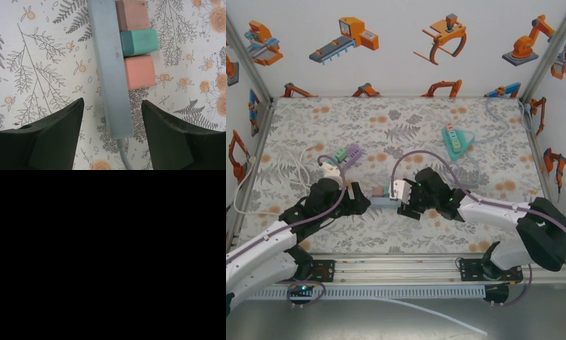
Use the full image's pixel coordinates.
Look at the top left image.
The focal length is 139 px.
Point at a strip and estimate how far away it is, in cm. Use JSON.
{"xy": [107, 64], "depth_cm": 15.3}
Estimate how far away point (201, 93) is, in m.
0.232
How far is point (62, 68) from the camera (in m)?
0.181
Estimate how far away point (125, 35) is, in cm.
15.5
